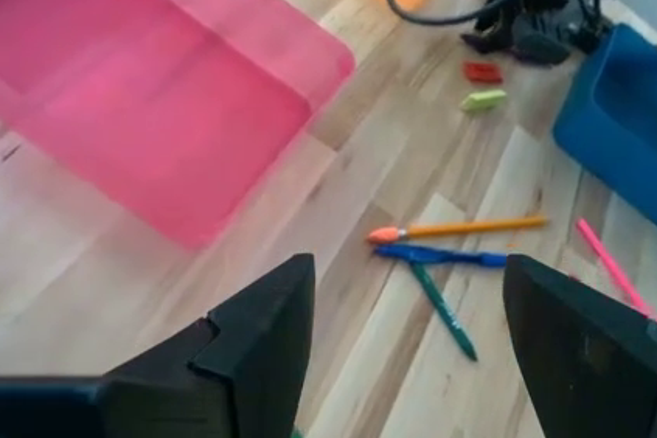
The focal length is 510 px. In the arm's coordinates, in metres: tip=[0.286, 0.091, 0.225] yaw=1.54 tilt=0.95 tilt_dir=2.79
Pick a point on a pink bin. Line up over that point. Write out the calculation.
Pink bin: at (154, 95)
Spot straight below the gripper: (230, 412)
Error right in the picture ≈ -0.088 m
Error up in the picture ≈ 0.213 m
Picture right, in the arm's axes = (cos(yaw), sin(yaw)) = (cos(1.54), sin(1.54)) = (0.031, 1.000)
Picture up, in the arm's axes = (-sin(yaw), cos(yaw)) = (-1.000, 0.031)
Move = error right × picture right + error up × picture up = -0.088 × (0.031, 1.000) + 0.213 × (-1.000, 0.031) = (-0.216, -0.081) m
Goal = tip + move = (0.286, 0.091) + (-0.216, -0.081) = (0.070, 0.010) m
Length of the move = √((-0.216)² + (-0.081)²) = 0.231 m
Already lined up (within 0.02 m)? 0.231 ≥ 0.02, so no
